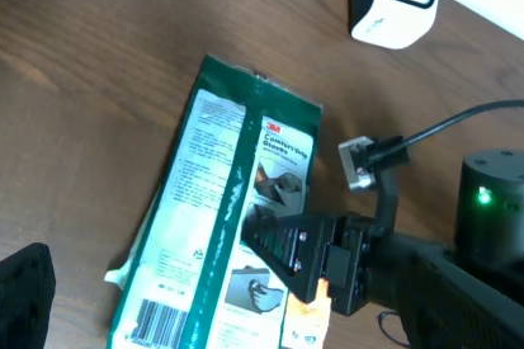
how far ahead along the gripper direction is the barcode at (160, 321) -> 15.3 centimeters.
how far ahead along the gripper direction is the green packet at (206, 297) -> 17.2 centimeters.
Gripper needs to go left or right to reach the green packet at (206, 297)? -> Left.
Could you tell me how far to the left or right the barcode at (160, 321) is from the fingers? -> Left 4.8 centimeters.
